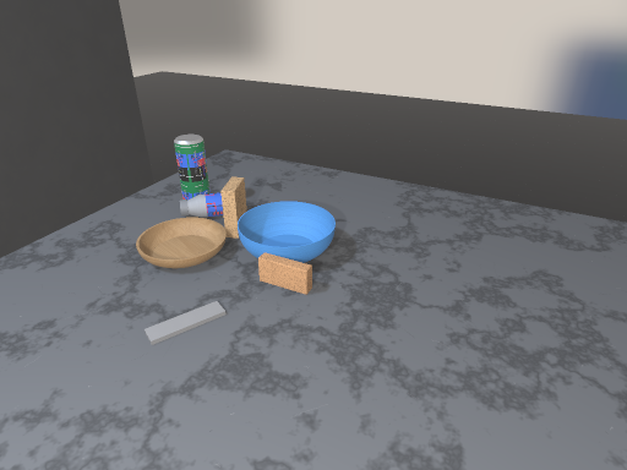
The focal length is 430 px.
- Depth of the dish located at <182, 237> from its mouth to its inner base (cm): 2.4
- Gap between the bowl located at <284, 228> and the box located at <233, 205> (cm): 1.6
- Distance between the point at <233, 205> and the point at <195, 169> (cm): 14.4
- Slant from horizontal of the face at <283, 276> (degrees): 90
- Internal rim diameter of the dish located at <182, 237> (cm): 13.2
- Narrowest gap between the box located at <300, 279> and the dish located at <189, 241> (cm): 8.4
